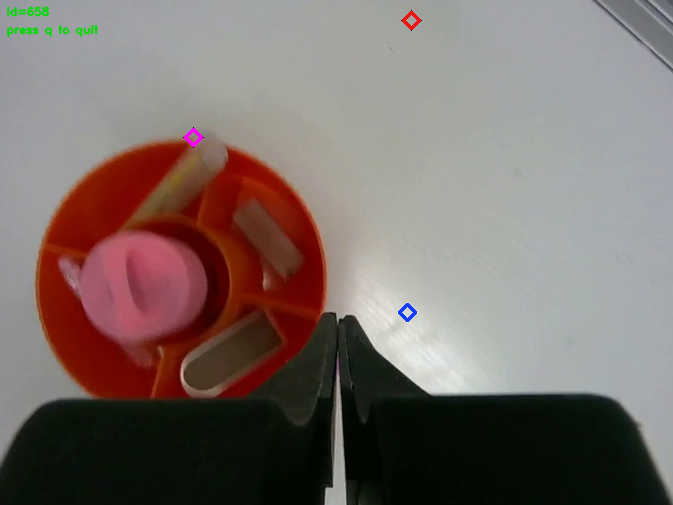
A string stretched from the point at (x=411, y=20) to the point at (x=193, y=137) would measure 18.5 centimeters.
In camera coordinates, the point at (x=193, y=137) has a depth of 31.5 centimeters.
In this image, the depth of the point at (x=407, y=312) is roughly 31.3 centimeters.
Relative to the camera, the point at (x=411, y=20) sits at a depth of 32.0 centimeters.
